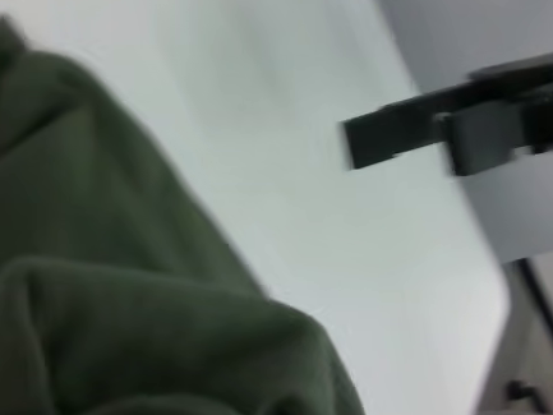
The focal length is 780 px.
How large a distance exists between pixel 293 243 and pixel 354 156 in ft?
0.47

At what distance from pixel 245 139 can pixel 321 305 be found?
0.10m

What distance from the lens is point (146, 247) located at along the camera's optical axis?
32.2 cm

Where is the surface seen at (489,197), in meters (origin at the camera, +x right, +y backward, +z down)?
(0.183, -0.690, -0.009)

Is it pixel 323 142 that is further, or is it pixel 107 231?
pixel 323 142

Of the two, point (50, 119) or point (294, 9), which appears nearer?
point (50, 119)

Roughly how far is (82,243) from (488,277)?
1.407ft

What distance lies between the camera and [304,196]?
0.45m

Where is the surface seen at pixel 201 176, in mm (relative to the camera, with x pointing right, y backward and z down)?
(-37, -379, -15)

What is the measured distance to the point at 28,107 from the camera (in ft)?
0.96

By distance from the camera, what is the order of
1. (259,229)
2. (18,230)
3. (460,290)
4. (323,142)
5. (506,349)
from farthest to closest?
(506,349), (460,290), (323,142), (259,229), (18,230)

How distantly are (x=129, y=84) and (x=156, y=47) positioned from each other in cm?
3.4

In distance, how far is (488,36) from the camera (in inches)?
24.60

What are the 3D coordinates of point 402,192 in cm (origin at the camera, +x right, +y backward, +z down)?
(9.0, -56.2, -1.1)

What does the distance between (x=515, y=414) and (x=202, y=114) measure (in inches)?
46.53

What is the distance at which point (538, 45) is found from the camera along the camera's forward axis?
614 mm

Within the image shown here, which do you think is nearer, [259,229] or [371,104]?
[259,229]

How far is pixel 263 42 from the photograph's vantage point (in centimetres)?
46.4

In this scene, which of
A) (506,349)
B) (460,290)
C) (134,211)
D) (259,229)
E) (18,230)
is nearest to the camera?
(18,230)

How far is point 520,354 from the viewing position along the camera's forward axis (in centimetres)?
260.6

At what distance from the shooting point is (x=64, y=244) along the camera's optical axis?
28.5 centimetres

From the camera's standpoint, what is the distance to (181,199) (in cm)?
35.5

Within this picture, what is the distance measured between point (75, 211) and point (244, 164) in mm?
136
